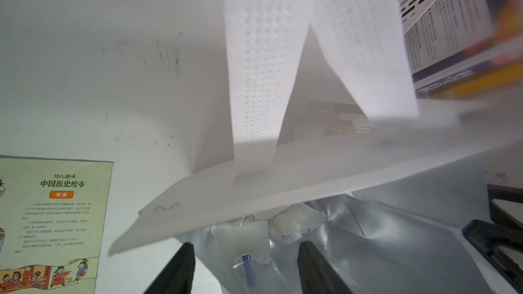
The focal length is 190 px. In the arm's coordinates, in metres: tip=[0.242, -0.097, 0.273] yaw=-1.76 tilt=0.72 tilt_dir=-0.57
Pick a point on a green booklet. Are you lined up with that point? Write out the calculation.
Green booklet: at (40, 199)
Spot straight below the gripper: (202, 201)
Error right in the image: about -0.233 m
Error up in the image: about 0.009 m
Image right, in the arm's axes = (cos(yaw), sin(yaw)) = (cos(-1.76), sin(-1.76)) = (-0.188, -0.982)
Image up, in the arm's axes = (-sin(yaw), cos(yaw)) = (0.982, -0.188)
Move = error right * image right + error up * image up = -0.233 * (-0.188, -0.982) + 0.009 * (0.982, -0.188) = (0.053, 0.227) m
New position = tip + move = (0.242, -0.097) + (0.053, 0.227) = (0.295, 0.130) m
Distance to move = sqrt(0.053^2 + 0.227^2) = 0.233 m
Lined up (within 0.02 m)? 0.233 >= 0.02, so no
